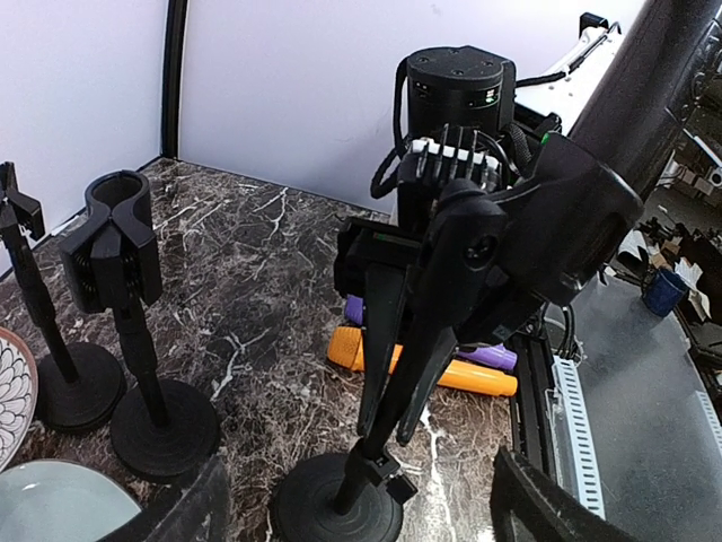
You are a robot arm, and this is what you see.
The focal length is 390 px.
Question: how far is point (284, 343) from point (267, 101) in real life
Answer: approximately 51.4 centimetres

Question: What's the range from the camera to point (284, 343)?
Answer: approximately 44.1 centimetres

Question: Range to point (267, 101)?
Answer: approximately 71.4 centimetres

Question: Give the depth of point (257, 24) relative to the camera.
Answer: approximately 62.3 centimetres

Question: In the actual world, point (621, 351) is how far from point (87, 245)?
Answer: approximately 73.6 centimetres

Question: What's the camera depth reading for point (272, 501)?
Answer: approximately 29.5 centimetres

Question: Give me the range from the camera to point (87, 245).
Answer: approximately 16.3 centimetres

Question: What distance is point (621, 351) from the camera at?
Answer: approximately 55.5 centimetres

